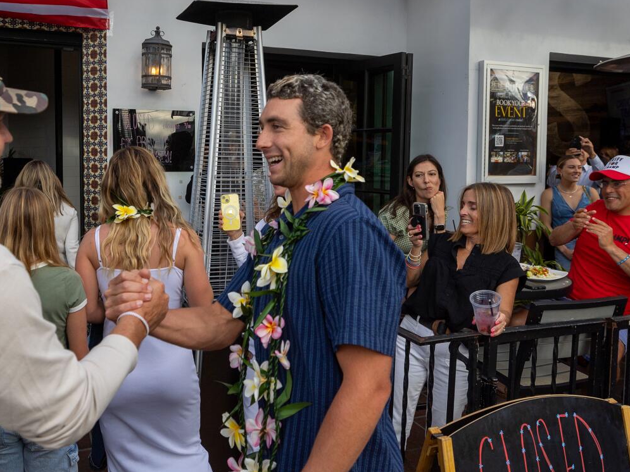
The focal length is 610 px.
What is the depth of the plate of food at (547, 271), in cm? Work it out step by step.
Edge pixels: (521, 267), (568, 273)
Actual span ~ 31.3 cm
Span in pixels = sqrt((568 - 521)**2 + (273 - 267)**2) = 47 px
Distance from the camera = focal length * actual span / span in pixels = 610 * 31.3 / 47 = 406.2 cm
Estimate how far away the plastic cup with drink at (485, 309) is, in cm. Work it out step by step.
Edge pixels: (485, 289), (485, 334)
Actual span ~ 17.3 cm
Span in pixels = 334 - 289 = 45 px
Distance from the camera = focal length * actual span / span in pixels = 610 * 17.3 / 45 = 234.5 cm
